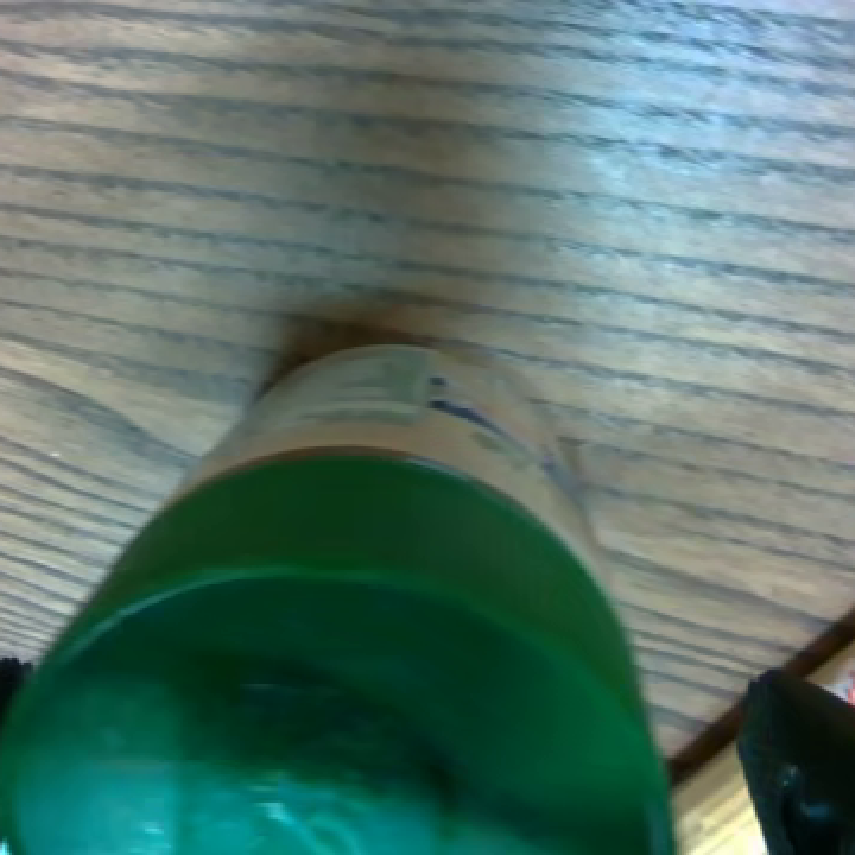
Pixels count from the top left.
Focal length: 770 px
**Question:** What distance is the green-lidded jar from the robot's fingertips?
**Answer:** About 2.9 centimetres.

